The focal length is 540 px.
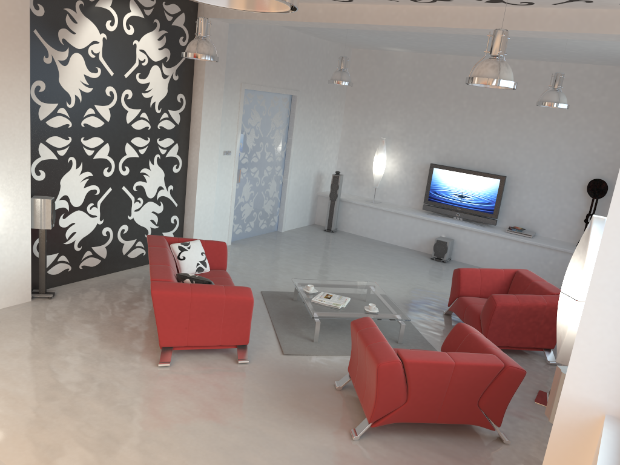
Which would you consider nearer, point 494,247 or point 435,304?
point 435,304

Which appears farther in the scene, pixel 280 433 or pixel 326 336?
pixel 326 336

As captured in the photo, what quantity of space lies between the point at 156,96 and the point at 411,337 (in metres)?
4.30

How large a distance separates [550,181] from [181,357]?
272 inches

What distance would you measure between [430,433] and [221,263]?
311cm

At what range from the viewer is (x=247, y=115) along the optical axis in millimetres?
8516

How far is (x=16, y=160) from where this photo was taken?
17.3 ft

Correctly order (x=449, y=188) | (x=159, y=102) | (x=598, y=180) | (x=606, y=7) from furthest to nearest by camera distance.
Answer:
(x=449, y=188)
(x=598, y=180)
(x=159, y=102)
(x=606, y=7)

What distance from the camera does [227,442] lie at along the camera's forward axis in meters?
3.86

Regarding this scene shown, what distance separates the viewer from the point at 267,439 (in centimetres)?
395

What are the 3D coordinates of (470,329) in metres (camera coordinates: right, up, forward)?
(1.39, -0.84, 4.66)

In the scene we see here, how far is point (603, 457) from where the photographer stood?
2.17m

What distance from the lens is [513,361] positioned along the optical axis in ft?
13.5

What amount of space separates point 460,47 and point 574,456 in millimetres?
7107

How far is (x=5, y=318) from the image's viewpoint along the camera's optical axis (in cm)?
529

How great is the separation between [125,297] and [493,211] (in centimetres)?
631

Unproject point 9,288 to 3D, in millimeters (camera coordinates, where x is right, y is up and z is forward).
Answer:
(-3090, -576, 5520)

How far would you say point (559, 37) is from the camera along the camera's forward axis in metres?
5.12

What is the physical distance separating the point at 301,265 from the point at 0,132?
14.4 ft

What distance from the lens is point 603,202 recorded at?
28.4ft

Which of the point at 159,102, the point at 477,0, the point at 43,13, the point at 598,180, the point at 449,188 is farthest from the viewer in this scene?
the point at 449,188

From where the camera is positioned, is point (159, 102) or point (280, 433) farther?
point (159, 102)

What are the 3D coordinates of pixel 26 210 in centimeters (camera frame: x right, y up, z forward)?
(-289, 23, 548)
